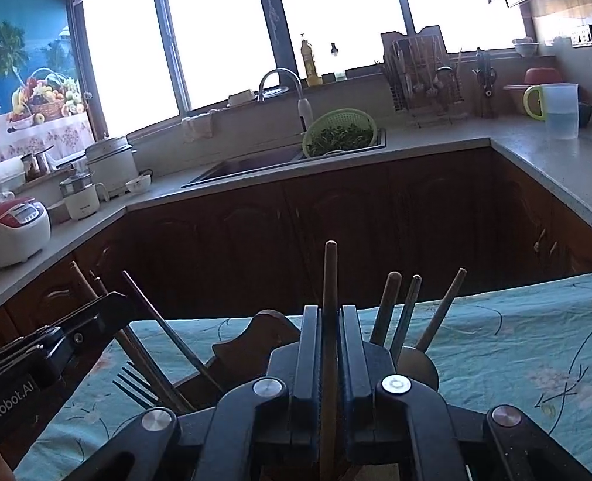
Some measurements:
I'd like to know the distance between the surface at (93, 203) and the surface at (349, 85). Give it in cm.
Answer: 128.5 cm.
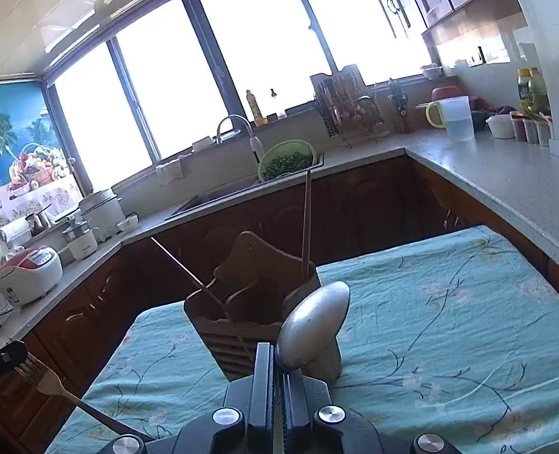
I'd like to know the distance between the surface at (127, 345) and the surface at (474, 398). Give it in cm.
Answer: 62.2 cm.
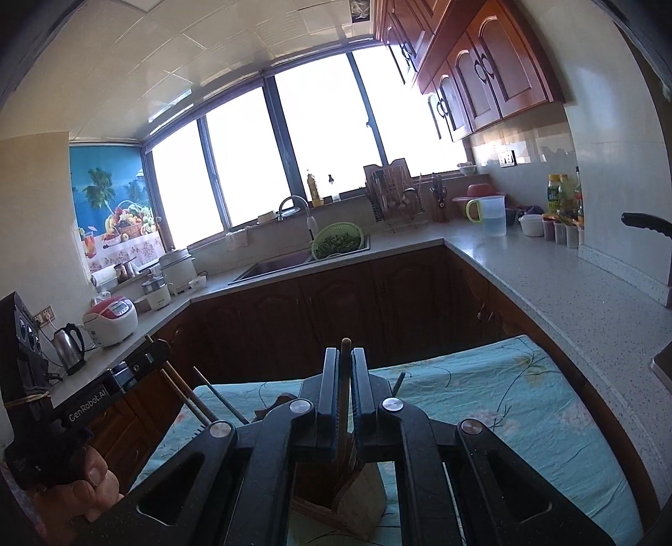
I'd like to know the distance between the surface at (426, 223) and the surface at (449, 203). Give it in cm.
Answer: 19.6 cm.
